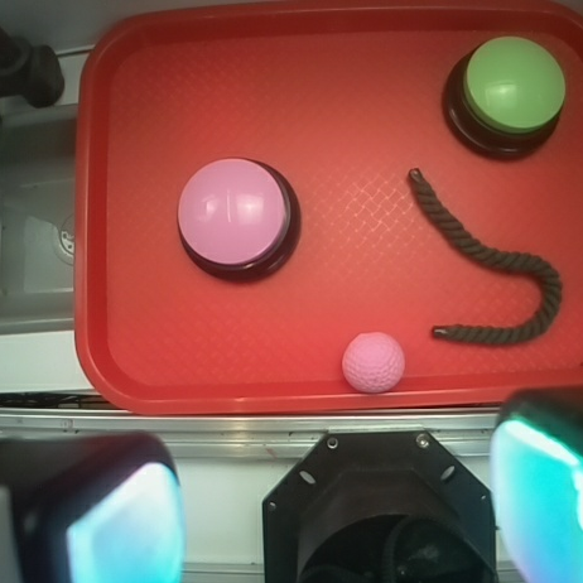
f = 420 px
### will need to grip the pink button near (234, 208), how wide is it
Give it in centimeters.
7.5 cm

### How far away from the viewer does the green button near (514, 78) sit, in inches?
10.8 in

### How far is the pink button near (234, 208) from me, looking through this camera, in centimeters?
27.8 cm

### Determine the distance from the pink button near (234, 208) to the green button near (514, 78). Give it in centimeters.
21.0 cm

